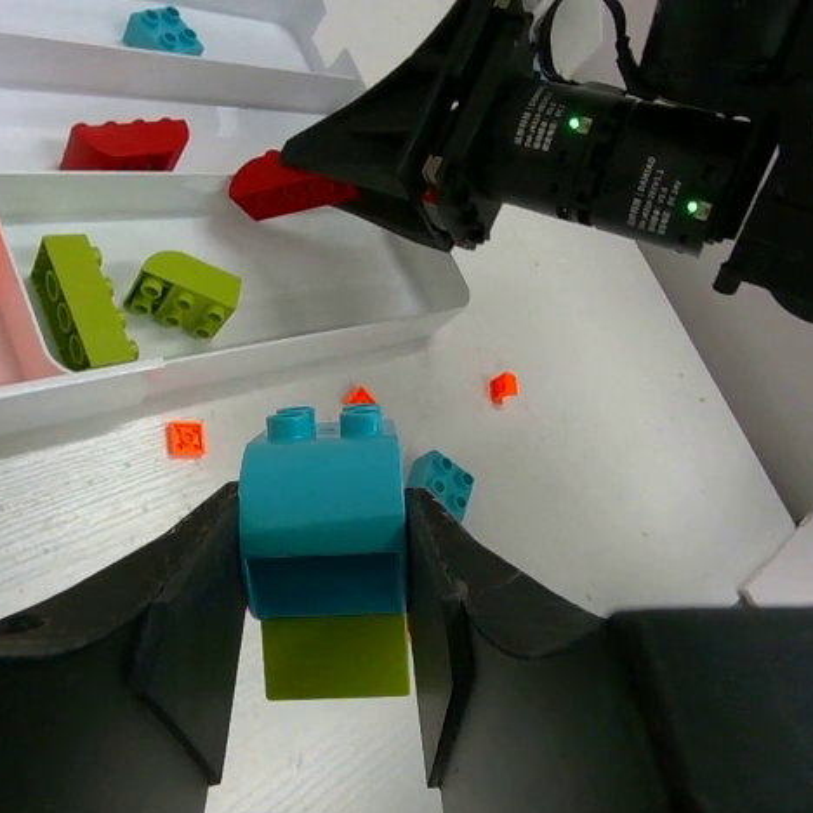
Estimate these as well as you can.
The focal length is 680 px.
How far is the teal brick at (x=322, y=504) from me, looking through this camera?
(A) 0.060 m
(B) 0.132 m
B
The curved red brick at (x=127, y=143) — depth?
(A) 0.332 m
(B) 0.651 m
A
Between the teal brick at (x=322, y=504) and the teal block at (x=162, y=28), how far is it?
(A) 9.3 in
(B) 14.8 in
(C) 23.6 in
B
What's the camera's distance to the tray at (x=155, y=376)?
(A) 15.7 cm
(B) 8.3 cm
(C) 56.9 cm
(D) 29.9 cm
D
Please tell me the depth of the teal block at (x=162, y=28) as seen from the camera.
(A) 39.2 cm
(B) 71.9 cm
A
